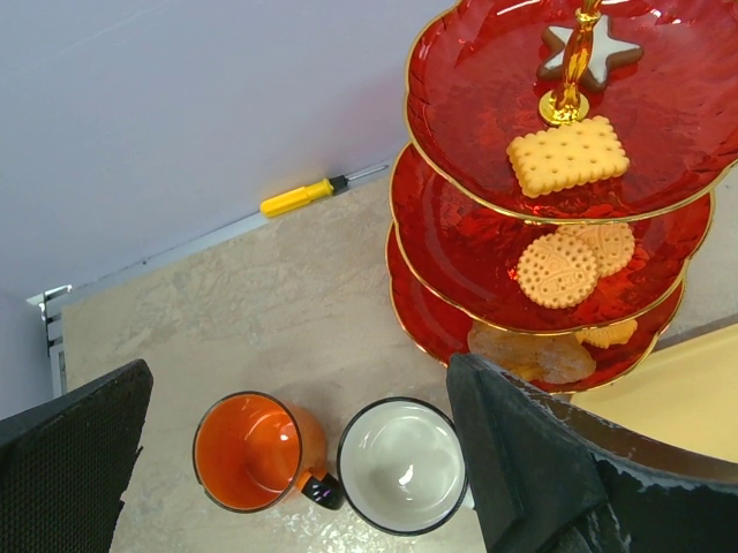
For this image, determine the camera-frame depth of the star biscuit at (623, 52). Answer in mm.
253 millimetres
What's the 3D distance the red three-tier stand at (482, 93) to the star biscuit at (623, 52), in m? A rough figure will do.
0.07 metres
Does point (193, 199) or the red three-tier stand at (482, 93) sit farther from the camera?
point (193, 199)
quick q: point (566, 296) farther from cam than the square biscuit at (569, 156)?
yes
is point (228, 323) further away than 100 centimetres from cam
no
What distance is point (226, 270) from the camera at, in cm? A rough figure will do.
52 centimetres
